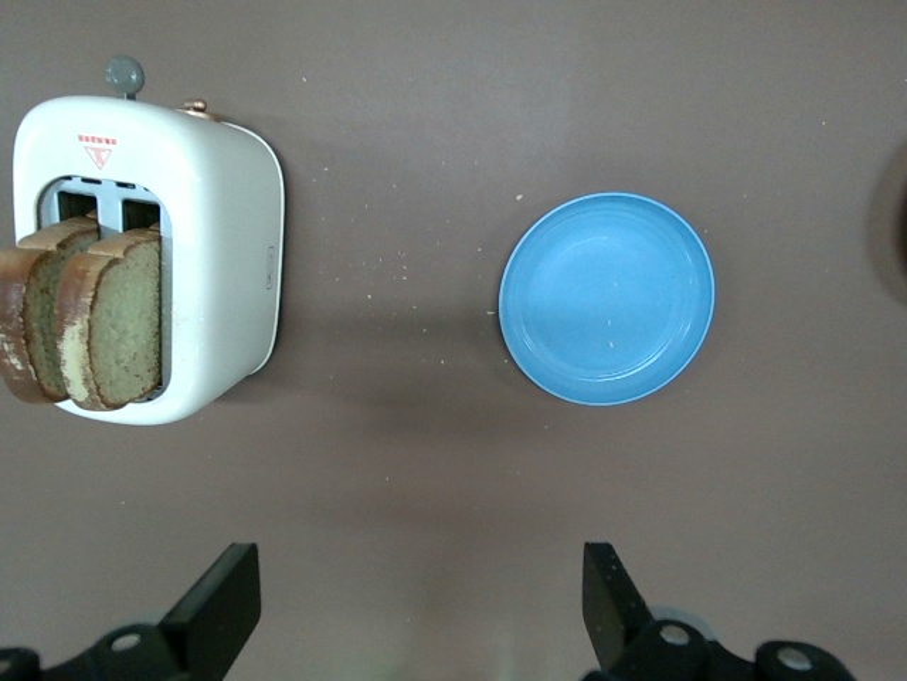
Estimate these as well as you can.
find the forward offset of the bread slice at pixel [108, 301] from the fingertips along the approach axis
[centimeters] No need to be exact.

16 cm forward.

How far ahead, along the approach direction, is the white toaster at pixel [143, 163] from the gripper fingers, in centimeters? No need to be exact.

20 cm from the fingertips.

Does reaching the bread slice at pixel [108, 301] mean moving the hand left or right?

For the bread slice at pixel [108, 301], it's left.

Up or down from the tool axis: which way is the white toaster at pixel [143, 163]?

Go up.

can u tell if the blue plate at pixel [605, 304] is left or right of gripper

The answer is right.

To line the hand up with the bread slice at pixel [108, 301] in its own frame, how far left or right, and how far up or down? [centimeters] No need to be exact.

The gripper should go 19 cm to the left and 7 cm up.

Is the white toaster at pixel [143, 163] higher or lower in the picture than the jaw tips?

The white toaster at pixel [143, 163] is higher in the picture.

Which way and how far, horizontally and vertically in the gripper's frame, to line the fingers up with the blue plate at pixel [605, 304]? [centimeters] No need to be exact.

The in-plane displacement from the gripper axis to the blue plate at pixel [605, 304] amounts to 15 cm to the right and 7 cm up.

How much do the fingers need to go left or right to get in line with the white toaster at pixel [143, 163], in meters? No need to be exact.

Looks like 0.19 m to the left.

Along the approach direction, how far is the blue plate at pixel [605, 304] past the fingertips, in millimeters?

366 mm.

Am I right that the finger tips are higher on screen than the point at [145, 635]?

Yes.

